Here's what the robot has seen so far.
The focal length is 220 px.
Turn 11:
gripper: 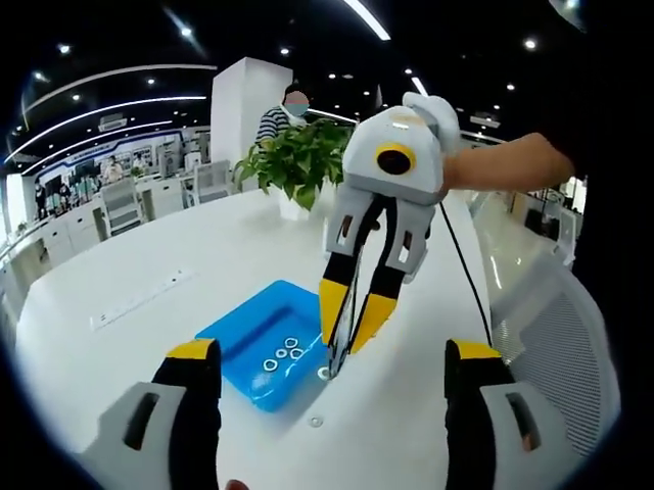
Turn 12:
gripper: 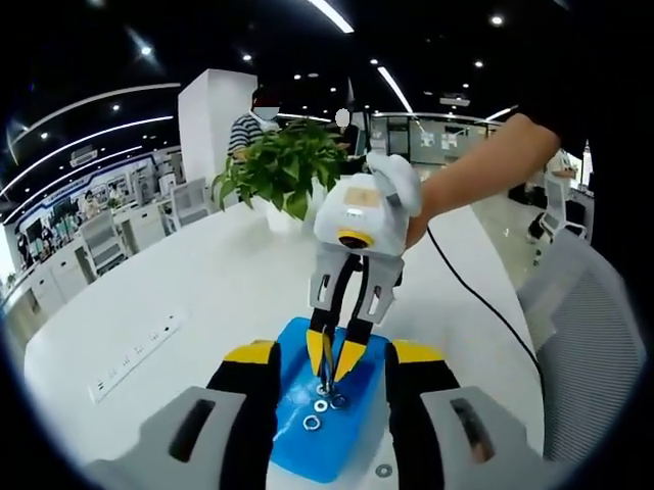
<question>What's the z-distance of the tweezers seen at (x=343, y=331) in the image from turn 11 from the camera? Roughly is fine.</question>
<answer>roughly 15 centimeters</answer>
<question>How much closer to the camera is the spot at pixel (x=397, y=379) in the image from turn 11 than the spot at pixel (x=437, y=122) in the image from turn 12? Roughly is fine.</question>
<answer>447 centimeters</answer>
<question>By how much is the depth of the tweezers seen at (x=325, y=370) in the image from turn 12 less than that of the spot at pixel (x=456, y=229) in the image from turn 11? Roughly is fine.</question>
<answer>55 centimeters</answer>
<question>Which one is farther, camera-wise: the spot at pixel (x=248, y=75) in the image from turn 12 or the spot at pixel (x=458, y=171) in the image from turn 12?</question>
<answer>the spot at pixel (x=248, y=75) in the image from turn 12</answer>
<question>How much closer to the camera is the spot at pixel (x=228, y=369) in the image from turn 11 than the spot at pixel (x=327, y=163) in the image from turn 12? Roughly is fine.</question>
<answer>32 centimeters</answer>
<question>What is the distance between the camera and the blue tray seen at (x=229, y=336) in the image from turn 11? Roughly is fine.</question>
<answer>roughly 25 centimeters</answer>
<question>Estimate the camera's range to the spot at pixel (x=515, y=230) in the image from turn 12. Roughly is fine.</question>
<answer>roughly 244 centimeters</answer>
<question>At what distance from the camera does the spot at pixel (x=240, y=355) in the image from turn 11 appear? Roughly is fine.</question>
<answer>roughly 24 centimeters</answer>
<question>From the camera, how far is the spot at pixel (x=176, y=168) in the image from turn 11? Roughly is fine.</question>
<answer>roughly 244 centimeters</answer>
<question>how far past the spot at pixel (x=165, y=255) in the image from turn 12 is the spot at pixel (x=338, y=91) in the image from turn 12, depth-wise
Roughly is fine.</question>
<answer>roughly 340 centimeters</answer>
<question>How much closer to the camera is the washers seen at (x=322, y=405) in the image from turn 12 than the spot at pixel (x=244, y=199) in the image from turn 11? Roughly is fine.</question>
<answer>82 centimeters</answer>
